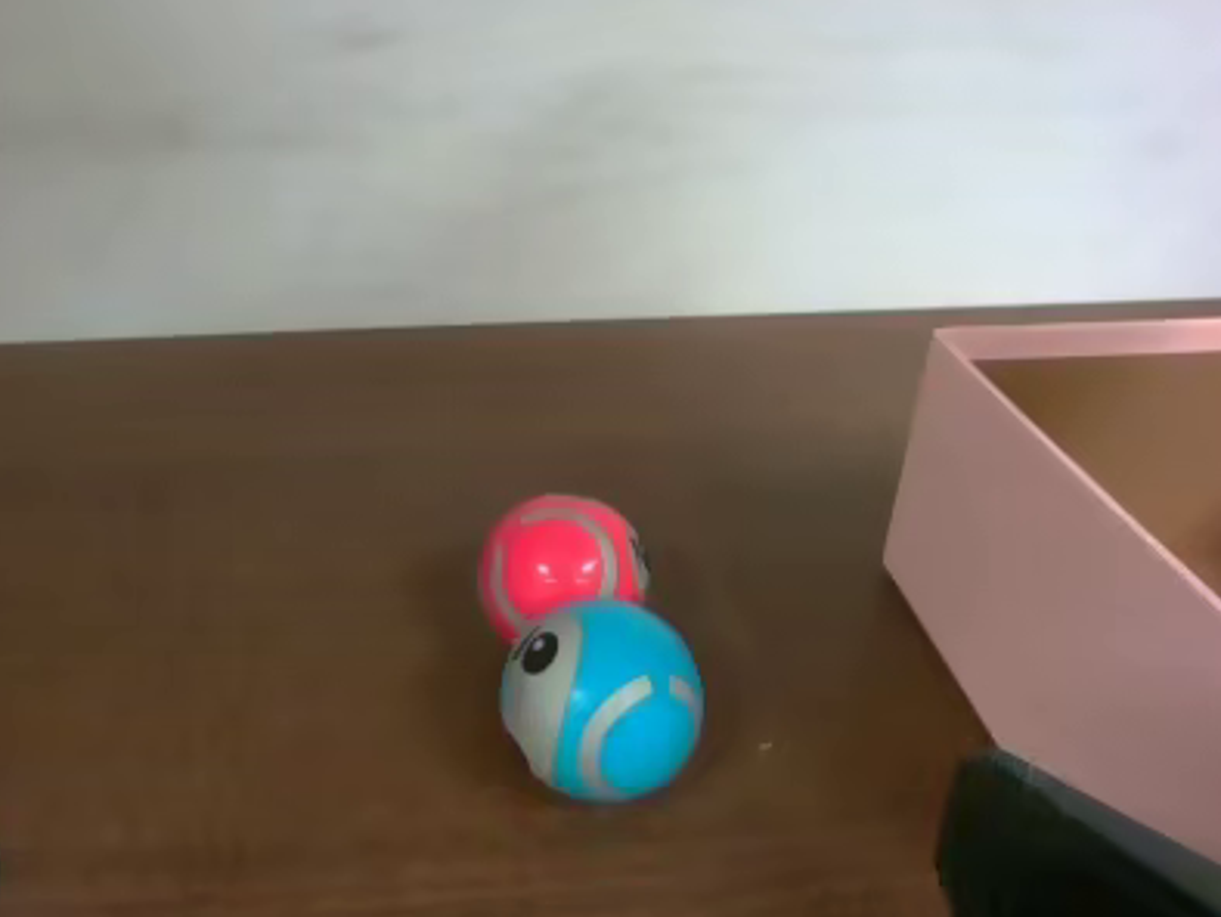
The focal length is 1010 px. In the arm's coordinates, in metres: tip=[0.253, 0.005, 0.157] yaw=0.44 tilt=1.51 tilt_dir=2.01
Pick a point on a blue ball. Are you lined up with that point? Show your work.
Blue ball: pixel (599, 689)
Spot straight below the gripper: below the image
Offset right in the image ≈ 0.033 m
Offset up in the image ≈ 0.140 m
Image right, in the arm's axes = (cos(yaw), sin(yaw)) = (cos(0.44), sin(0.44)) = (0.905, 0.426)
Image up, in the arm's axes = (-sin(yaw), cos(yaw)) = (-0.426, 0.905)
Move = offset right × image right + offset up × image up = 0.033 × (0.905, 0.426) + 0.140 × (-0.426, 0.905) = (-0.030, 0.141) m
Goal = tip + move = (0.253, 0.005) + (-0.030, 0.141) = (0.223, 0.146) m
Length of the move = √((-0.030)² + 0.141²) = 0.144 m
Lined up (within 0.02 m)? 0.144 ≥ 0.02, so no
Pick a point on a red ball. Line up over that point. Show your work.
Red ball: pixel (565, 549)
Spot straight below the gripper: below the image
Offset right in the image ≈ 0.029 m
Offset up in the image ≈ 0.205 m
Image right, in the arm's axes = (cos(yaw), sin(yaw)) = (cos(0.44), sin(0.44)) = (0.905, 0.426)
Image up, in the arm's axes = (-sin(yaw), cos(yaw)) = (-0.426, 0.905)
Move = offset right × image right + offset up × image up = 0.029 × (0.905, 0.426) + 0.205 × (-0.426, 0.905) = (-0.061, 0.198) m
Goal = tip + move = (0.253, 0.005) + (-0.061, 0.198) = (0.192, 0.203) m
Length of the move = √((-0.061)² + 0.198²) = 0.207 m
Lined up already (within 0.02 m)? 0.207 ≥ 0.02, so no
